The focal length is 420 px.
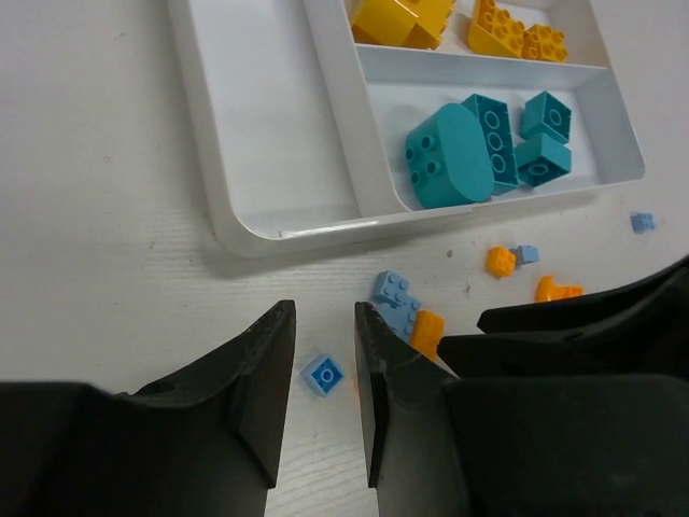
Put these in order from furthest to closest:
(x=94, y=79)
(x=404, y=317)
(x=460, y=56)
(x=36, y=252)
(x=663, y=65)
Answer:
(x=663, y=65) → (x=460, y=56) → (x=404, y=317) → (x=94, y=79) → (x=36, y=252)

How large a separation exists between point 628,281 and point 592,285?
0.05 metres

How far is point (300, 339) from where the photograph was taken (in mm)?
222

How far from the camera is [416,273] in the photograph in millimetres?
264

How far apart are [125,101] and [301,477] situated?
0.672ft

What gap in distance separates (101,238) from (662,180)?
0.50 meters

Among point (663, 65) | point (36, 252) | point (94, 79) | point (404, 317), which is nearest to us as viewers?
point (36, 252)

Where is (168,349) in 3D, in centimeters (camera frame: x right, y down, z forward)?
(-8.2, 3.9, 19.2)

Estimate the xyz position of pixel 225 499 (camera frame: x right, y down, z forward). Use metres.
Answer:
(-0.020, 0.039, 0.070)

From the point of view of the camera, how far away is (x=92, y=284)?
7.23 inches

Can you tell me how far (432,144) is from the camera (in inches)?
9.74

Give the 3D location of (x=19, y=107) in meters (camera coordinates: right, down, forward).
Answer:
(-0.144, -0.070, 0.184)

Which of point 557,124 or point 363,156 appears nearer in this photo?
point 363,156

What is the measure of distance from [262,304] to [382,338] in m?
0.12

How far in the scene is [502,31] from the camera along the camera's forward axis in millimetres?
310

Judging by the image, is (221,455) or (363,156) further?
(363,156)

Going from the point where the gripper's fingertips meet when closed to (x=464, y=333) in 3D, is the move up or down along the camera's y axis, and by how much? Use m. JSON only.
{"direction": "down", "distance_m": 0.028}

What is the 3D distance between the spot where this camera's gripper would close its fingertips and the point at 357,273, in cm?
9.7

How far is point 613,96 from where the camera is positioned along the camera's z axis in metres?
0.35

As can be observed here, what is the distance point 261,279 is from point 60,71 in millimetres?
134

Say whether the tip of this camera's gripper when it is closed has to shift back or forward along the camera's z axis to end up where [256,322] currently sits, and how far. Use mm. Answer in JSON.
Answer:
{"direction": "back", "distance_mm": 29}

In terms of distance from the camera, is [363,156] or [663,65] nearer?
[363,156]

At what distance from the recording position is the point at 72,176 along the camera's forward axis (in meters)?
0.19

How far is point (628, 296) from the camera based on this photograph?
0.18 metres

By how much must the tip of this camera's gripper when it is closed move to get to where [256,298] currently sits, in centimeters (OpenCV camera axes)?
(-4.0, 0.1, 6.6)

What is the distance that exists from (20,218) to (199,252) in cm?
7.4

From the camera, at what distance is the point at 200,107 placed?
0.20m
